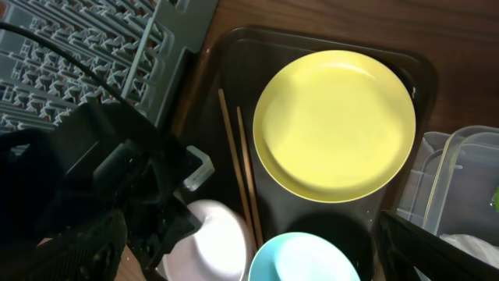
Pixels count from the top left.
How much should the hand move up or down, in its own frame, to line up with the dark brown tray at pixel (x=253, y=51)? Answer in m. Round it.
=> 0.03 up
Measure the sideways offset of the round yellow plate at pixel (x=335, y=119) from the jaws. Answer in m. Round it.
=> 0.11 right
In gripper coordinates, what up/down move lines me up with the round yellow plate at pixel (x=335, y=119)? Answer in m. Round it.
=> 0.04 down
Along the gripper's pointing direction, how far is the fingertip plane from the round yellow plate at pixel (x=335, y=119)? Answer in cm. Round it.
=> 23
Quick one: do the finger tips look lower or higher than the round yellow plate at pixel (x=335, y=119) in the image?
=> lower
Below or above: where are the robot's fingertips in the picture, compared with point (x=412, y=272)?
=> above
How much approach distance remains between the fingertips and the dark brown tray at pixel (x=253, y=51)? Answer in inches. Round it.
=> 13
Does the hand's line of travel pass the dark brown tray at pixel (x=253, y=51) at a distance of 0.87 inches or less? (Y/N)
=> N
